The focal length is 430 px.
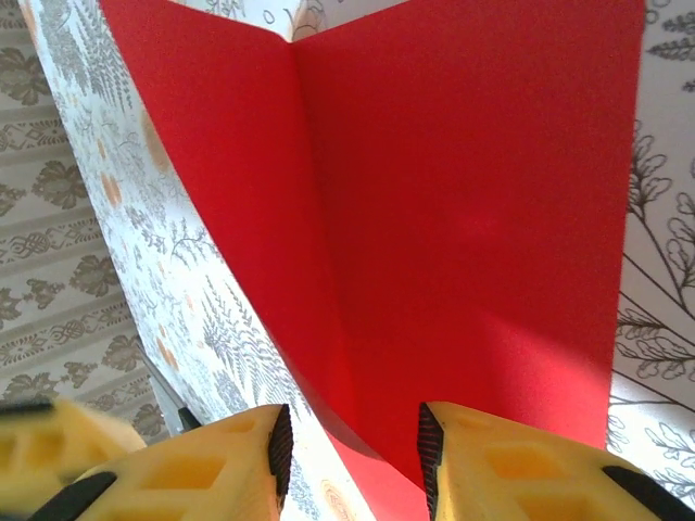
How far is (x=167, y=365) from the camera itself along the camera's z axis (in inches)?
21.12

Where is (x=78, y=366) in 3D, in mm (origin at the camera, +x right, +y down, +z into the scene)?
(-425, 166, 656)

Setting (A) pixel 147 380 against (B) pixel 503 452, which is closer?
(B) pixel 503 452

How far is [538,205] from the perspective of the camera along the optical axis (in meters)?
0.09

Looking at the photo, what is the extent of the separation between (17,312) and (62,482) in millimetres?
606

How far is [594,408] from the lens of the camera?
97mm

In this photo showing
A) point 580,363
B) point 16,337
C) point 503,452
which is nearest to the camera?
point 503,452

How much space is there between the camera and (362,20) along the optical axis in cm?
11.0

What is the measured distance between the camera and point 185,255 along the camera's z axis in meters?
0.31

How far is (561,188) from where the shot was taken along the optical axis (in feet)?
0.28

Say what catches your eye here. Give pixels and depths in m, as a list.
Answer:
- paper (467, 195): 0.103 m

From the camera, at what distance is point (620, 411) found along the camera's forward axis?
0.303 feet

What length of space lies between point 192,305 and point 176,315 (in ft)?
0.23

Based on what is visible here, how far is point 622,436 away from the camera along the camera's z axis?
0.308 feet

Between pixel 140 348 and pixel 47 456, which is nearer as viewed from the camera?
pixel 47 456

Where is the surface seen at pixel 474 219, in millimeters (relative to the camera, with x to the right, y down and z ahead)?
(30, -10, 104)

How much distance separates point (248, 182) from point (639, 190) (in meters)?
0.10

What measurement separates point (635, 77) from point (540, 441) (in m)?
0.06
